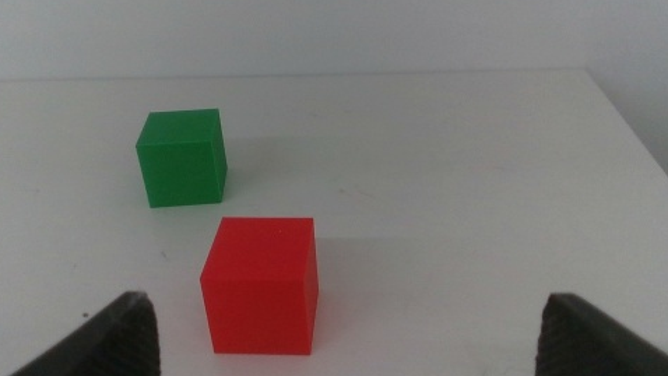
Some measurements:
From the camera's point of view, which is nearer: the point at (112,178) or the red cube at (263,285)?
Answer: red cube at (263,285)
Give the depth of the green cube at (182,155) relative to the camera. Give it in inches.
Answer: 16.4
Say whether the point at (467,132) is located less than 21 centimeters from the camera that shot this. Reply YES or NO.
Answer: NO
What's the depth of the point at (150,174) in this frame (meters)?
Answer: 0.422
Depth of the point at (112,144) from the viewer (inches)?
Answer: 20.1
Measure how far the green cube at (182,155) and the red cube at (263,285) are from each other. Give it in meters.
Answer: 0.155
